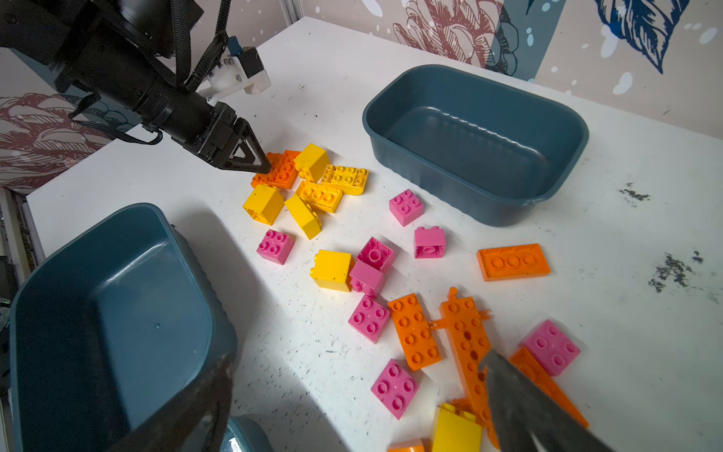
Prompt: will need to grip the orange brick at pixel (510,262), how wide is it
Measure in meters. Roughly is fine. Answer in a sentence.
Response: In reality, the orange brick at pixel (510,262) is 0.03 meters wide.

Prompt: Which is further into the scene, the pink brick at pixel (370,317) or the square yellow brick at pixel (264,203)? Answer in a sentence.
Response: Given the pink brick at pixel (370,317) and the square yellow brick at pixel (264,203), the farther one from the lens is the square yellow brick.

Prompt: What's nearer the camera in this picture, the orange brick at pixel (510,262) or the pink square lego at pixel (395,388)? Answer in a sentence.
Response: Checking the orange brick at pixel (510,262) against the pink square lego at pixel (395,388), the one with less depth is the pink square lego.

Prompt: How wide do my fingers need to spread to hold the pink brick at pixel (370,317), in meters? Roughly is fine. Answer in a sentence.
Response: The physical width of the pink brick at pixel (370,317) comes out to 0.03 meters.

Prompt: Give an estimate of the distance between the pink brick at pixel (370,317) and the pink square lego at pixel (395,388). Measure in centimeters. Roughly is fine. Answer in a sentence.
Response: Taking depth into account, the pink brick at pixel (370,317) and the pink square lego at pixel (395,388) are 6 centimeters apart.

